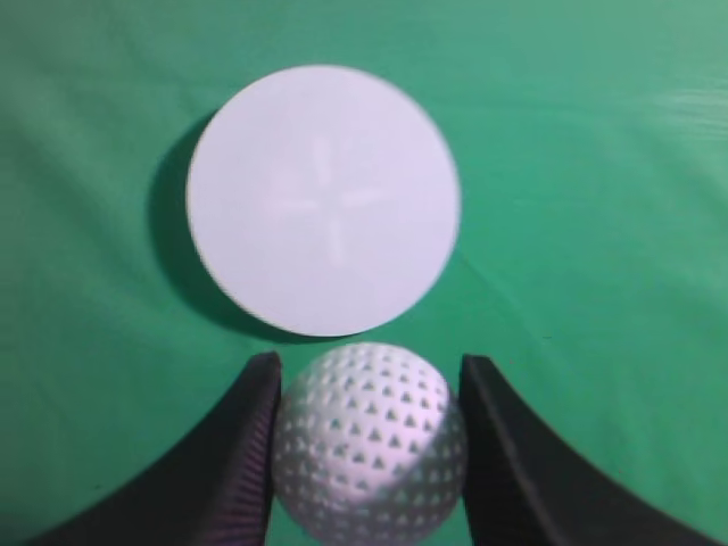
what is distance of the white dimpled ball at [370, 445] to the camera
[cm] Answer in JSON.
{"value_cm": 9.6}
how far is point [385, 76] from the round white plate at [324, 199] in real life
[cm] Answer in JSON.
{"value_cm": 6.6}
Please report the distance between the lens and the green table at [614, 228]. [cm] Answer in JSON.
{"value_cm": 26.1}
What distance separates the round white plate at [324, 199] from the camera (cm)? Answer in JSON.
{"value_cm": 25.2}
